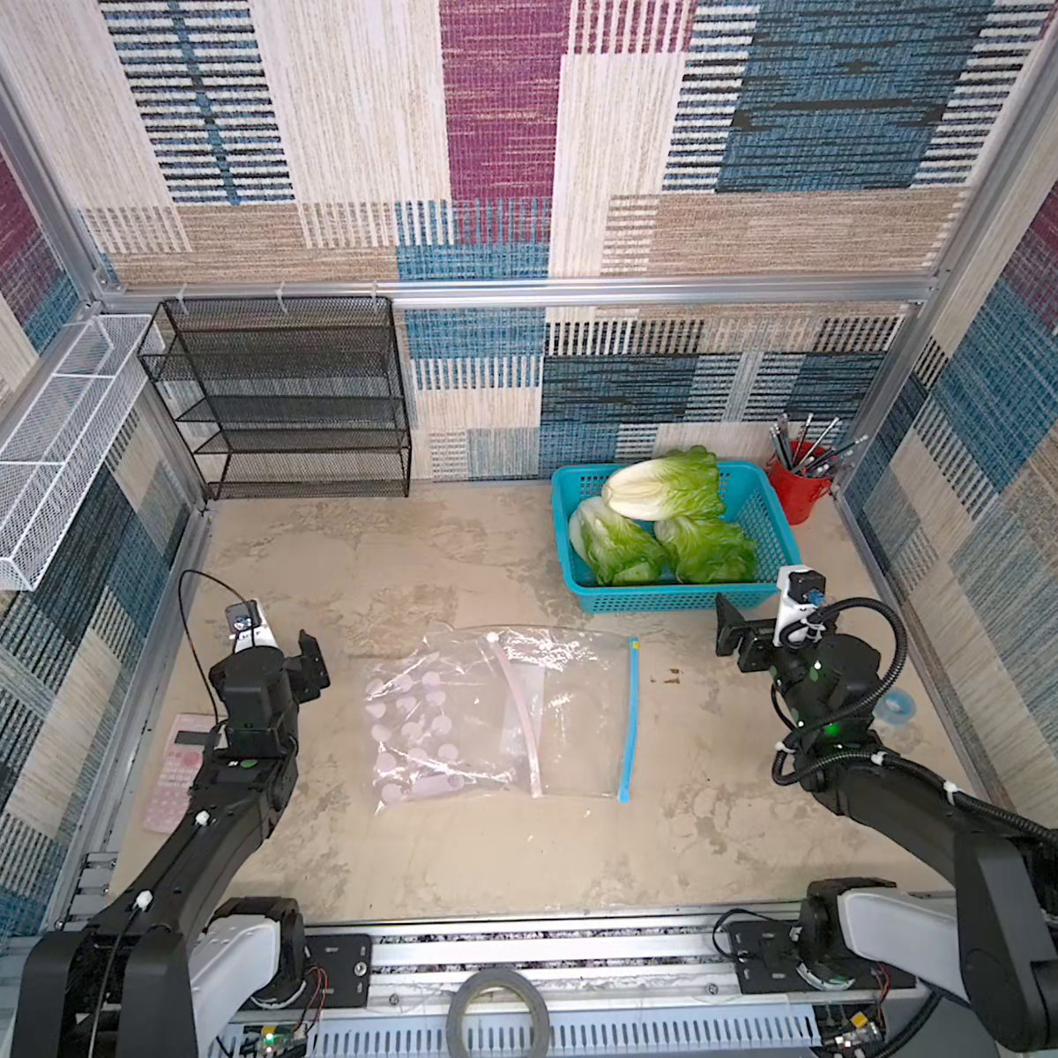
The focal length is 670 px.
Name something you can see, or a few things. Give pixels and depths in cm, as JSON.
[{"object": "clear pink-zip lettuce bag", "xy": [460, 711], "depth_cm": 93.0}, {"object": "clear blue-zip bag", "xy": [574, 696], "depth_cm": 95.5}, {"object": "red utensil cup", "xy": [796, 484], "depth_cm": 110.0}, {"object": "black wire shelf rack", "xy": [282, 395], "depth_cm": 111.3}]
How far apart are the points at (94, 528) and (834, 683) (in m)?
0.969
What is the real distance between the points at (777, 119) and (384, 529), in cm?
80.4
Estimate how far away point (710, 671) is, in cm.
98.4
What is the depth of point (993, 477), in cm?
88.5
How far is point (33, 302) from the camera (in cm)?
83.8
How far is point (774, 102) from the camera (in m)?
0.788
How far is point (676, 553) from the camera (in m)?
1.035
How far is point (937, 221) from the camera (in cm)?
90.7
